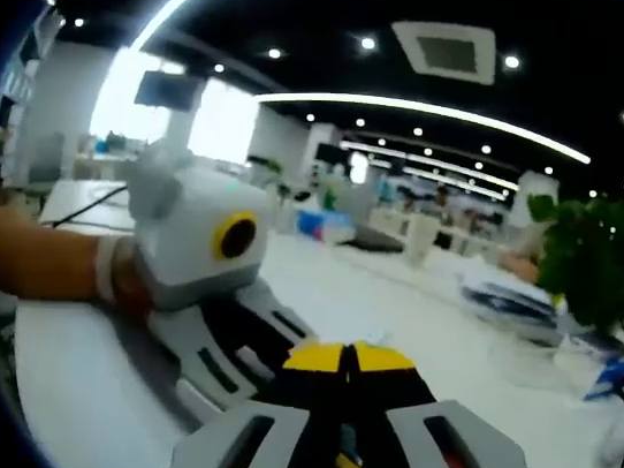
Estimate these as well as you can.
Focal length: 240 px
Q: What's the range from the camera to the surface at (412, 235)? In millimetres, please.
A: Approximately 552 millimetres
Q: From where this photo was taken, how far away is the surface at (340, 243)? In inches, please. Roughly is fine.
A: Approximately 25 inches
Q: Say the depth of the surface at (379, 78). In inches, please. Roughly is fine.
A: Approximately 123 inches
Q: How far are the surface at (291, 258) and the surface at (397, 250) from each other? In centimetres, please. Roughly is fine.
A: Approximately 38 centimetres
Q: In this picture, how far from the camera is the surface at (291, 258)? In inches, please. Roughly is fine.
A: Approximately 17 inches
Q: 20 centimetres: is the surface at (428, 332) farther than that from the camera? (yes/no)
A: Yes
